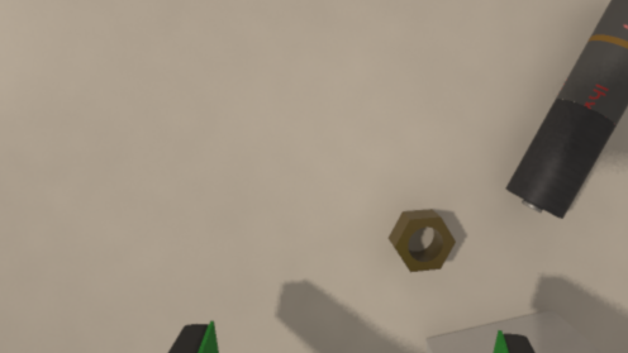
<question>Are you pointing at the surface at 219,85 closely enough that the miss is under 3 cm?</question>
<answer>No.</answer>
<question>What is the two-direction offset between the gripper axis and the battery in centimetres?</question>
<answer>6.4 cm to the right, 4.4 cm up.</answer>
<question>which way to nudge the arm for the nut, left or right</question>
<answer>Right.</answer>
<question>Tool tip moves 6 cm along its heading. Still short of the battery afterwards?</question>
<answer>No.</answer>
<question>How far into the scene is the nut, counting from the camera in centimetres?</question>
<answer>14.6 cm.</answer>
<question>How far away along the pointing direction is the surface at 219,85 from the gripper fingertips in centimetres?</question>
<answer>4.3 cm.</answer>
